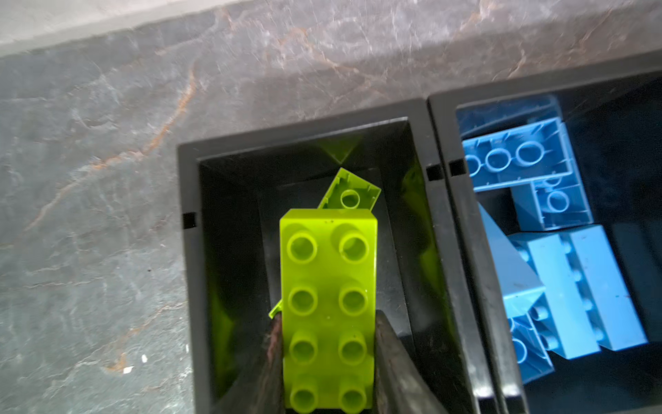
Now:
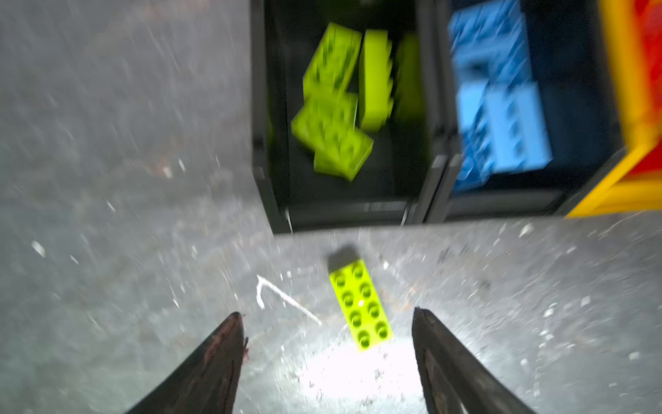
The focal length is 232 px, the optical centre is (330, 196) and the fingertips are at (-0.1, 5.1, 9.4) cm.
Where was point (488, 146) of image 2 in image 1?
[545, 321]
